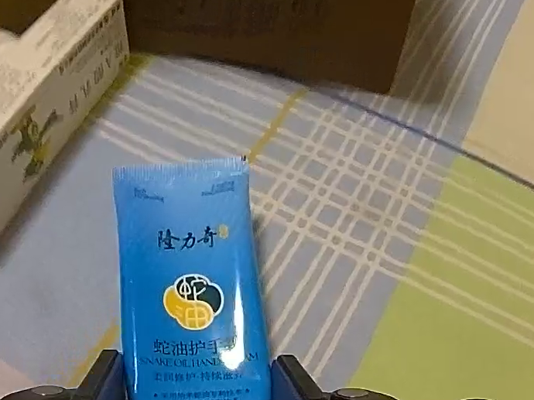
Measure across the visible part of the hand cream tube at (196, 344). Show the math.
Actual span ≈ 3.7 cm
Endpoints: (123, 351), (266, 339)
Span in pixels = √((266 − 123)² + (351 − 339)²) = 144 px
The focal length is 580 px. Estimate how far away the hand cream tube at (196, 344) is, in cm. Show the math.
Distance = focal length × actual span / span in pixels = 580 × 3.7 / 144 = 14.9 cm
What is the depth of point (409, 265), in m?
0.206
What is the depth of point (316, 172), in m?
0.232
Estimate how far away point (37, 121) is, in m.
0.216
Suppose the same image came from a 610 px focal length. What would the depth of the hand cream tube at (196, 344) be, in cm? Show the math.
Distance = focal length × actual span / span in pixels = 610 × 3.7 / 144 = 15.7 cm
